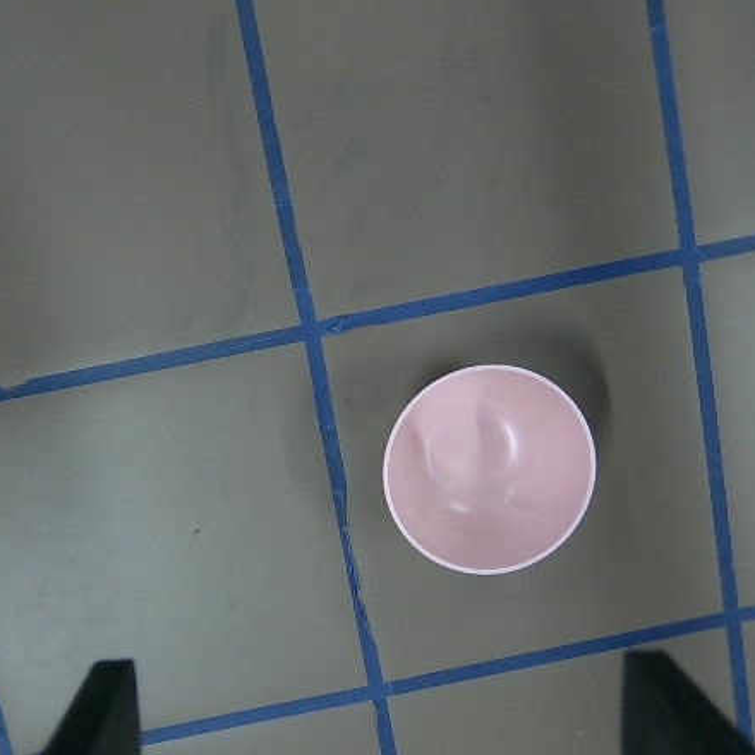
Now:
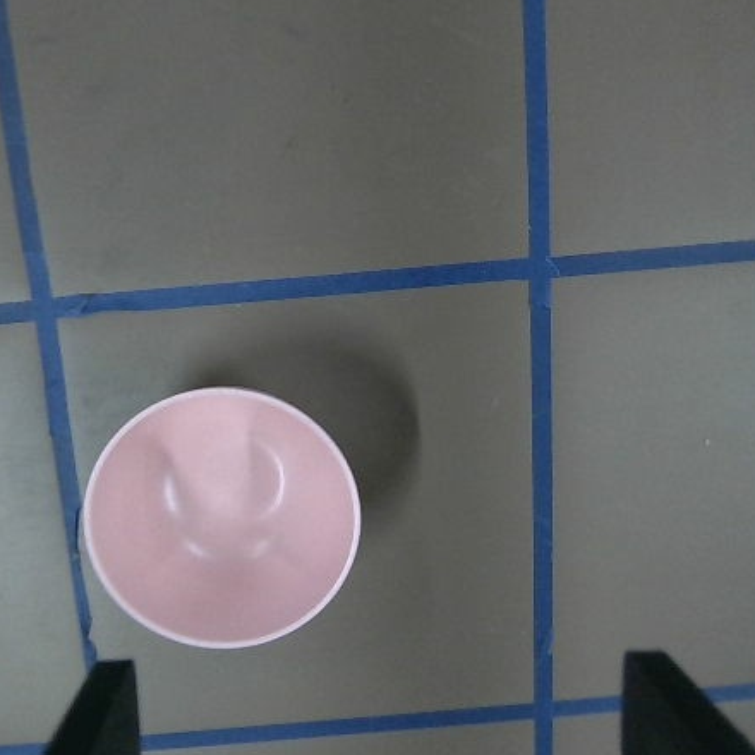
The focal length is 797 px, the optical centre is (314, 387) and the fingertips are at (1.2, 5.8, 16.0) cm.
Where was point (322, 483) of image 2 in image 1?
[554, 436]
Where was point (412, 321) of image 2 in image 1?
[596, 308]
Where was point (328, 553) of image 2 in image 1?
[568, 490]
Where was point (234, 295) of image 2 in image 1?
[456, 304]
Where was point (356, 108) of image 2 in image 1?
[537, 151]
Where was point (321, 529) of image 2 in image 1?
[557, 473]
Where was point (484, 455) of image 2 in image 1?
[662, 408]
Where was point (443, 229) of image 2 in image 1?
[612, 233]
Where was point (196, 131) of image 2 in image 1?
[419, 181]
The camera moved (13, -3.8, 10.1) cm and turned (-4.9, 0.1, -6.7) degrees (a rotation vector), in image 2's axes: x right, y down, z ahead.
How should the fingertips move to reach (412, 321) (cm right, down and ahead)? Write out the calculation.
Match in image 1: (596, 308)
Lens distortion: small
Corrected for the turn = (596, 308) rotated by (4.9, -0.1, 6.7) degrees = (609, 273)
Shift in x = 609 − 412 = 197 px
Pixels from centre = 609 − 314 = 295 px
Depth = (focal length × move right − pixels from centre × move ahead) / shift = (797 × 13 − 295 × 10.1) / 197 = (10361 − 2979.5) / 197 = 7381.5 / 197 = 37.5 cm
Right of the camera = (x − centre x) × depth / focal length = (412 − 314) × 37.5 / 797 = 4.6 cm
Down from the camera = (y − centre y) × depth / focal length = (321 − 387) × 37.5 / 797 = -3.1 cm
Offset = (right, down, depth) − fingertips = (4.6, -3.1, 37.5) − (1.2, 5.8, 16.0) = (3.4, -8.9, 21.5) cm
Between the fingers? no
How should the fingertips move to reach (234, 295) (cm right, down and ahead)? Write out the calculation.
Match in image 1: (456, 304)
Lens distortion: small
Corrected for the turn = (456, 304) rotated by (4.9, -0.1, 6.7) degrees = (469, 252)
Shift in x = 469 − 234 = 235 px
Pixels from centre = 469 − 314 = 155 px
Depth = (focal length × move right − pixels from centre × move ahead) / shift = (797 × 13 − 155 × 10.1) / 235 = (10361 − 1565.5) / 235 = 8795.5 / 235 = 37.4 cm
Right of the camera = (x − centre x) × depth / focal length = (234 − 314) × 37.4 / 797 = -3.8 cm
Down from the camera = (y − centre y) × depth / focal length = (295 − 387) × 37.4 / 797 = -4.3 cm
Offset = (right, down, depth) − fingertips = (-3.8, -4.3, 37.4) − (1.2, 5.8, 16.0) = (-5.0, -10.1, 21.4) cm
Between the fingers? no
